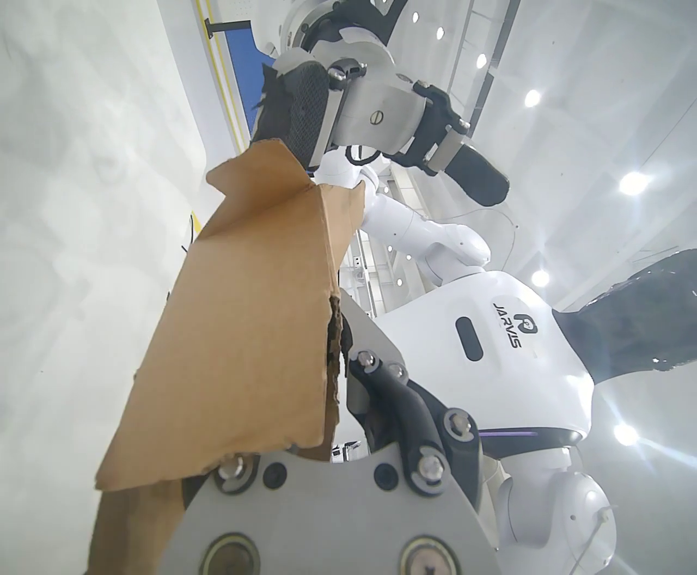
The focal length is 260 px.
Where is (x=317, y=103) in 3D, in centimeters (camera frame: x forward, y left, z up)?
(12.5, 0.7, 9.3)

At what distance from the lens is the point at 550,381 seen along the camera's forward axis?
0.333 metres

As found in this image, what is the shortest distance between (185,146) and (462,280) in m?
0.563

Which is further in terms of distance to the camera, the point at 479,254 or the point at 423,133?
the point at 479,254

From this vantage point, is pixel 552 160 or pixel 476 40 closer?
pixel 552 160

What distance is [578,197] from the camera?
3.078 meters

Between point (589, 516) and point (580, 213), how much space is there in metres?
4.162

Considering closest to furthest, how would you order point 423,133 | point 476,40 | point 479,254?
point 423,133
point 479,254
point 476,40

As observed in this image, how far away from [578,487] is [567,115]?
4.487 m

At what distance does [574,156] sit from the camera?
9.903 feet

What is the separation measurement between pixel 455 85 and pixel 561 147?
241.4 centimetres

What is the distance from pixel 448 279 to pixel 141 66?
2.049 ft

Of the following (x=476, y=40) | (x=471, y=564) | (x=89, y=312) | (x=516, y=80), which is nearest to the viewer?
(x=471, y=564)

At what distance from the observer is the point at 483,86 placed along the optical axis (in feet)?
13.323

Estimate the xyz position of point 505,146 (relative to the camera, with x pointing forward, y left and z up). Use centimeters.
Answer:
(395.7, -273.5, 232.0)

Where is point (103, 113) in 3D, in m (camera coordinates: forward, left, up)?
(0.267, 0.256, 0.200)

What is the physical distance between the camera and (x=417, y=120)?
158 mm

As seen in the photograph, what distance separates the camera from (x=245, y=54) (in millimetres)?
2243

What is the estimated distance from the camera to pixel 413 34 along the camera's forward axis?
460.0 cm

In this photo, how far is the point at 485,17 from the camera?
139.54 inches

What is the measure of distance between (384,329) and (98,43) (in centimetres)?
53.5

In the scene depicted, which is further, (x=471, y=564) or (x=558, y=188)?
(x=558, y=188)

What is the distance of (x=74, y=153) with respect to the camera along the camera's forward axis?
0.753 feet
